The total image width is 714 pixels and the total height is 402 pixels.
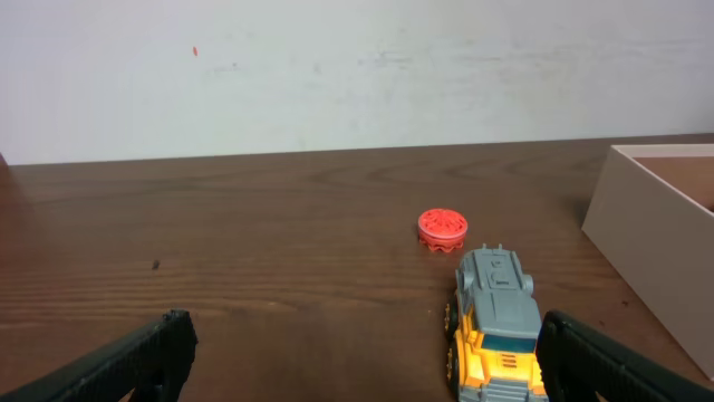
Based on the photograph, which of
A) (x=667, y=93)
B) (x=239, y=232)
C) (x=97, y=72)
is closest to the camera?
(x=239, y=232)

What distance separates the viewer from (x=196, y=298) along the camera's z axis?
33.6 cm

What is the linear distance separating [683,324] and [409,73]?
44.0cm

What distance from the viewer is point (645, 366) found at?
0.065 metres

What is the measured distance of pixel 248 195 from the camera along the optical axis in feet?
1.629

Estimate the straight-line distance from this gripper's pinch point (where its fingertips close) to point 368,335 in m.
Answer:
0.215

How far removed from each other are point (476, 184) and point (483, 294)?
0.287m

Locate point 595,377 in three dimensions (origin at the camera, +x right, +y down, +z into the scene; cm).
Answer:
(4.8, 3.6, 7.4)

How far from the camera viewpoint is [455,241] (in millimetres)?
377

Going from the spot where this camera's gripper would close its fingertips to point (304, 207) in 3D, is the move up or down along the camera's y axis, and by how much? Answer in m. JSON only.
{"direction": "up", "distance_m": 0.026}

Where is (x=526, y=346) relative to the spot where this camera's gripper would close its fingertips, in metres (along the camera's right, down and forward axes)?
(0.102, 0.055, 0.124)

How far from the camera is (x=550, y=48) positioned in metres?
0.546

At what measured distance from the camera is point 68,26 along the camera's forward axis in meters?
0.502

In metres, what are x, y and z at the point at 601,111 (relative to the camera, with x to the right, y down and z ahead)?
(0.405, -0.152, 0.603)

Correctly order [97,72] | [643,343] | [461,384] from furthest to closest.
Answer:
[97,72] → [643,343] → [461,384]

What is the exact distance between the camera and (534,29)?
53.1cm

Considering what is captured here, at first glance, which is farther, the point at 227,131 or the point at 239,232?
the point at 227,131

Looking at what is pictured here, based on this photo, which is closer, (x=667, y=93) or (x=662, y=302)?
(x=662, y=302)

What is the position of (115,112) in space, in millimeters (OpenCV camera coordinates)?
(-387, -141, 566)

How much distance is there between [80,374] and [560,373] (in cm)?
10.0

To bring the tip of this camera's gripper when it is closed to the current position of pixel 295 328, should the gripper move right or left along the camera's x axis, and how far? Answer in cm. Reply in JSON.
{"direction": "left", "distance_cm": 5.4}

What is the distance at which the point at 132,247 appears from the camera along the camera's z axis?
406 millimetres

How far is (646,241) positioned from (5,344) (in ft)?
1.797

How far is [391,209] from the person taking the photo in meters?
0.455

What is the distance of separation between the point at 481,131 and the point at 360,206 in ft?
0.918

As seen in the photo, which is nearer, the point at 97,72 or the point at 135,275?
the point at 135,275

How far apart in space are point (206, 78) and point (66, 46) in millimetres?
195
